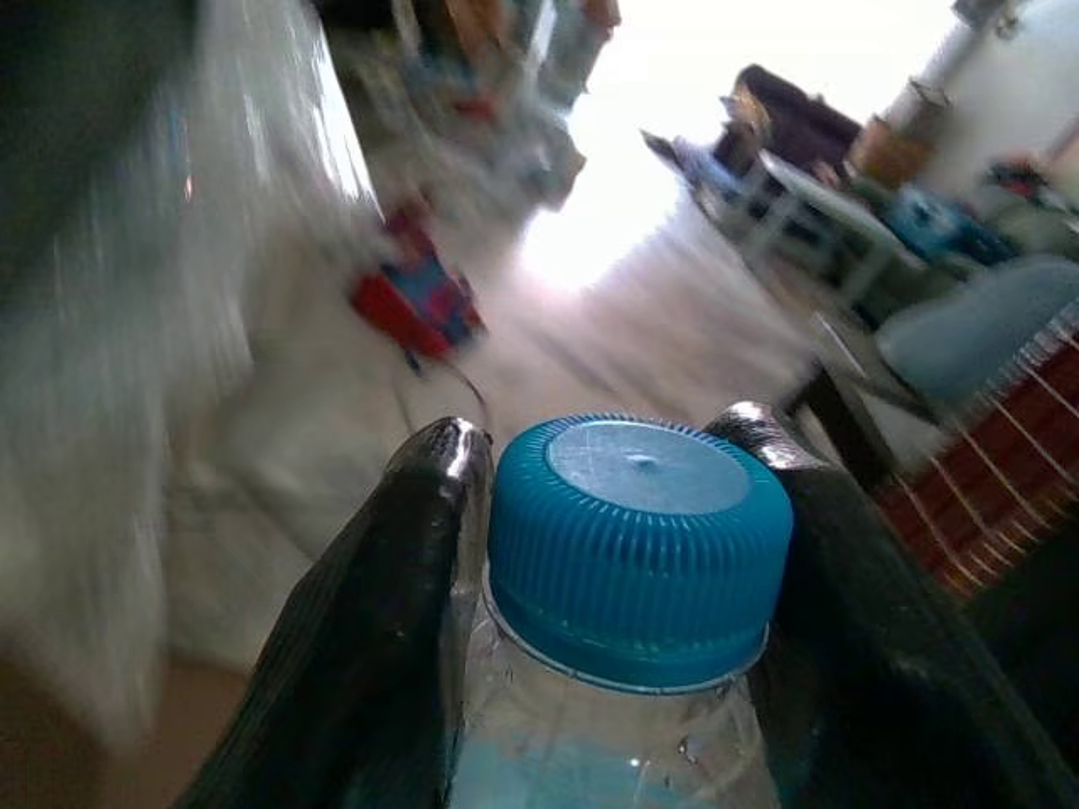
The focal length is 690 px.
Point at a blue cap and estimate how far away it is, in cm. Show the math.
Pixel: (638, 543)
Edges: (492, 528), (779, 580)
Size in the image = √((779 - 492)² + (580 - 528)²) = 292 px
Actual size ≈ 2.8 cm
Distance = focal length · actual size / size in the image = 690 · 2.8 / 292 = 6.6 cm
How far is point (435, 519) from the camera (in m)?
0.065
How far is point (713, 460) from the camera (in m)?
0.073
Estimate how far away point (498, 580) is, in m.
0.070
